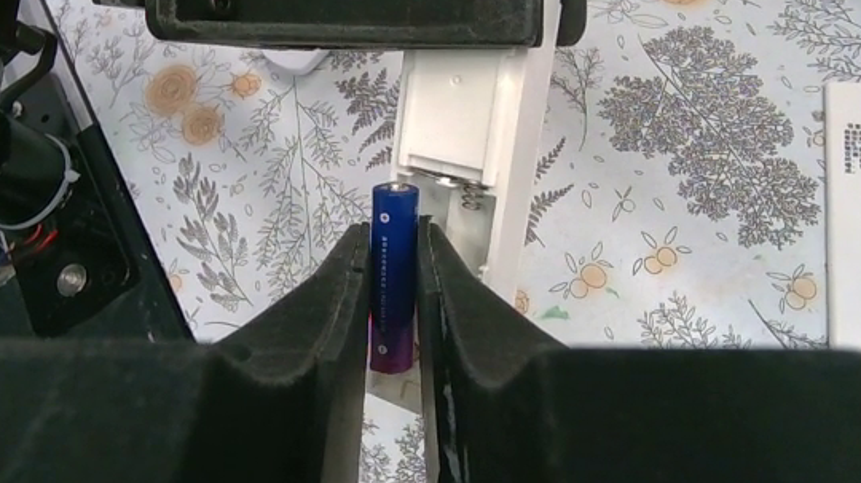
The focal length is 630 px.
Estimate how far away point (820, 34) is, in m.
0.335
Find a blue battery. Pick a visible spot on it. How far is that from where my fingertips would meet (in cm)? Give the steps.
Where the fingertips would meet: pixel (394, 239), depth ~ 14.9 cm
Blue battery: pixel (394, 200), depth ~ 13.3 cm
Forward = object depth - fingertip depth = 13.3 - 14.9 = -1.6 cm
Right of the fingertips ~ 0.0 cm
Down from the fingertips ~ -1.0 cm
Total distance = sqrt(forward**2 + right**2 + down**2) = sqrt((-1.6)**2 + 0.0**2 + (-1.0)**2) = 1.9 cm
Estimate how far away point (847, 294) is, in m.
0.281
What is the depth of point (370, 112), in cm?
38.2
